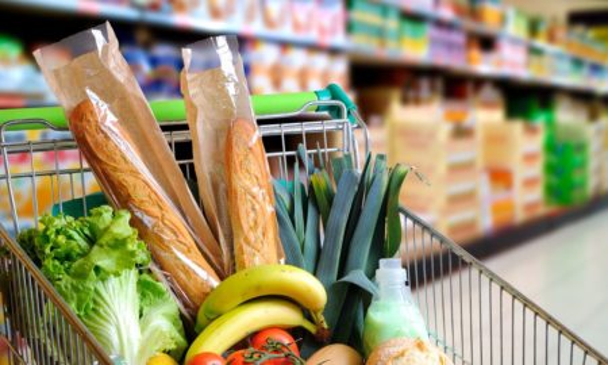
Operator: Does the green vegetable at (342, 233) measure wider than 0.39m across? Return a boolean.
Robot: false
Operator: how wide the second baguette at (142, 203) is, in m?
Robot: 0.05m or so.
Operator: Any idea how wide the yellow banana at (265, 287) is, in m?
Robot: Around 0.04m across.
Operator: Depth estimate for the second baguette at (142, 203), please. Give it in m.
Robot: Maybe 1.73m.
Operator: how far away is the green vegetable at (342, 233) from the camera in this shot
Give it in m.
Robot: I'd estimate 1.81m.
